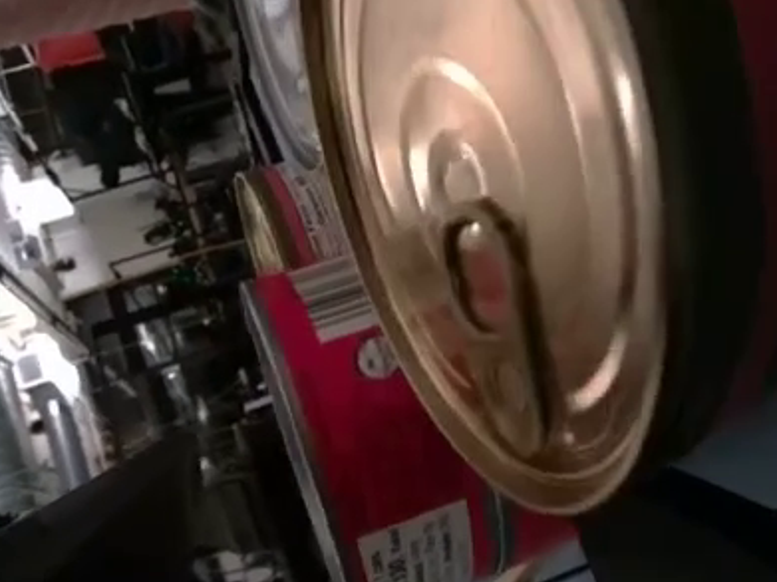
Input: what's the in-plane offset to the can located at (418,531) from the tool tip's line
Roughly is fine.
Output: 5 millimeters to the right and 16 millimeters down.
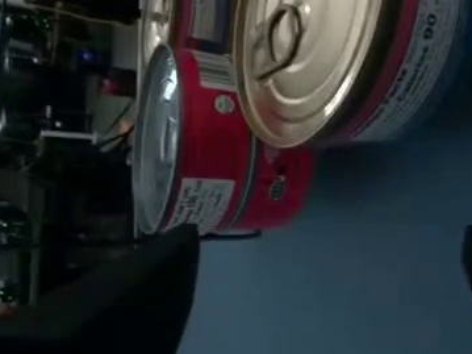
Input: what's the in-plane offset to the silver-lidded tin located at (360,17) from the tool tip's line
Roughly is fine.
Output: 6 millimeters to the right and 53 millimeters up.
